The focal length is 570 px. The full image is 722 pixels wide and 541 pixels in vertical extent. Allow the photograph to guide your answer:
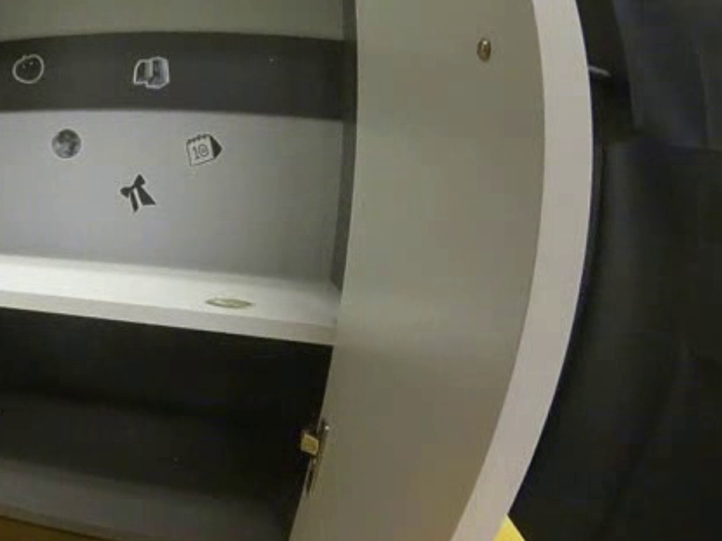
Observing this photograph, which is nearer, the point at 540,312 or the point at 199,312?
the point at 540,312

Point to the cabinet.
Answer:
[115,286]

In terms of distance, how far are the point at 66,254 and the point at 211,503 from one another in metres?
0.374

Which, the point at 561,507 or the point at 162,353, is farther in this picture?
the point at 561,507

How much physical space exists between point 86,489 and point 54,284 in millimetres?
249

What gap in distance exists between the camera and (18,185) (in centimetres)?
57.9

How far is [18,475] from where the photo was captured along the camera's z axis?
0.450 metres

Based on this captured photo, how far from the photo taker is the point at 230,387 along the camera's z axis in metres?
0.673

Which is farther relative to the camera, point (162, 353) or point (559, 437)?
point (559, 437)

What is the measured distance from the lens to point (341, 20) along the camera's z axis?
613 mm

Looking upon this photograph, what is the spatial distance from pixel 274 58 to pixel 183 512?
1.863 feet

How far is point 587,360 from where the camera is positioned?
3.194 ft

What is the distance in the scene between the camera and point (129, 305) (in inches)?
15.09

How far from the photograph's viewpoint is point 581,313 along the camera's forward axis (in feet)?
3.258

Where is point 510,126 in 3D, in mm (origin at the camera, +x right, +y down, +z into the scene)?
(49, -49, 163)

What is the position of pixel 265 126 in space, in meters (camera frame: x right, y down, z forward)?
(-0.098, -0.187, 0.617)

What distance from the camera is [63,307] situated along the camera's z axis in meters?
0.373

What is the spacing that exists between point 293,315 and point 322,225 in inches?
9.27
